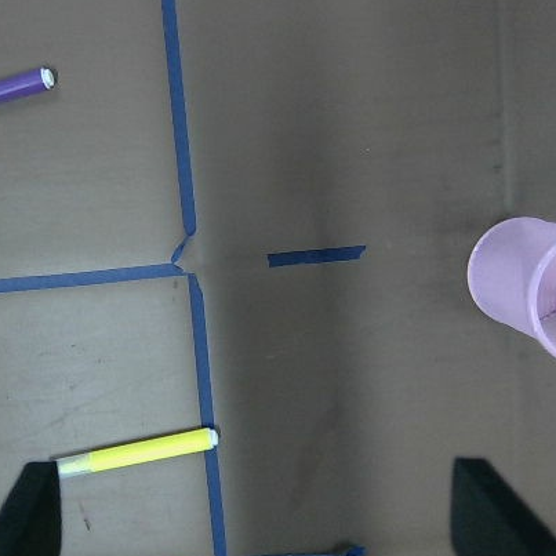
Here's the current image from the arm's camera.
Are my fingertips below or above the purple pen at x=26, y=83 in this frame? In the frame, the fingertips are below the purple pen at x=26, y=83.
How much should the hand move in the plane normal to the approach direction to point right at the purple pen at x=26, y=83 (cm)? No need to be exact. Move 14cm to the left and 14cm up.
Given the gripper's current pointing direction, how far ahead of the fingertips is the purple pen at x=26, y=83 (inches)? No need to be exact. 12in along the approach axis.
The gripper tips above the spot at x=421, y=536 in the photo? Yes.
